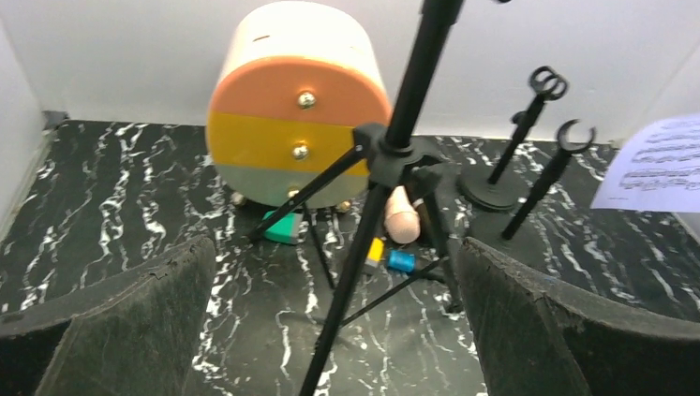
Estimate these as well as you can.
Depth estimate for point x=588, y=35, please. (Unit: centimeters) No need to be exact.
around 75 cm
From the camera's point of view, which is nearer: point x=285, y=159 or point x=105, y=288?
point x=105, y=288
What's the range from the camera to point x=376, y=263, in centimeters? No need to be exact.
around 56 cm
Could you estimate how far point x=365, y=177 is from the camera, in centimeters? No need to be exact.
around 56 cm
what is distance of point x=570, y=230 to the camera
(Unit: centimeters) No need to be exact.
around 70 cm
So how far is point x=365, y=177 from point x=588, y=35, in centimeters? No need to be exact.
around 53 cm
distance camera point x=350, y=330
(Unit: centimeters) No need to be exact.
around 50 cm
